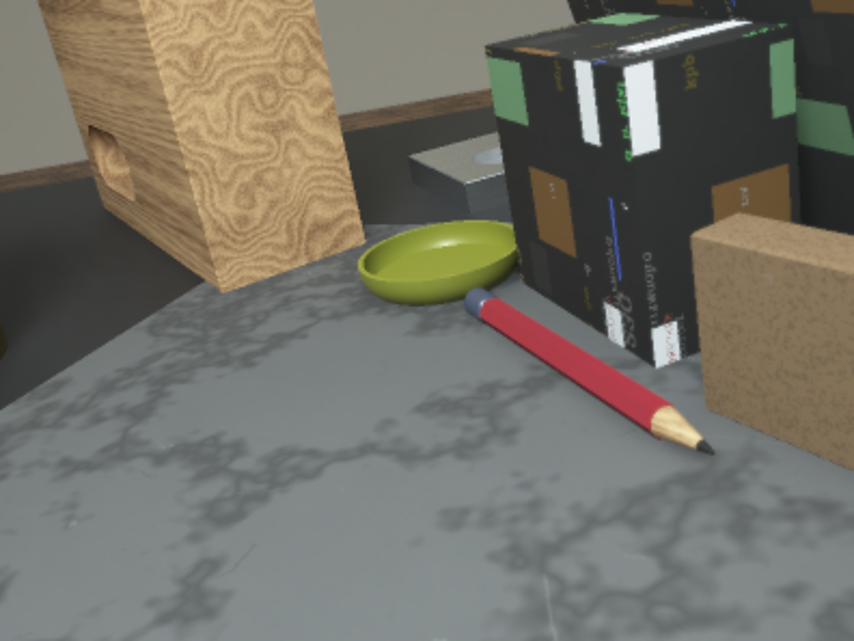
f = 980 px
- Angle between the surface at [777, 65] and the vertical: 0 deg
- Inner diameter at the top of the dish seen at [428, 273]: 5.4 cm
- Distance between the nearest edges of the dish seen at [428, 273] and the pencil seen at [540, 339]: 1.0 cm
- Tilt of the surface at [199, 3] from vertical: 0 deg
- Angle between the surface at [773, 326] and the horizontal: 90 deg
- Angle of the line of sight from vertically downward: 67 deg
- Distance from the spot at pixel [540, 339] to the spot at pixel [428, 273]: 8.7 cm
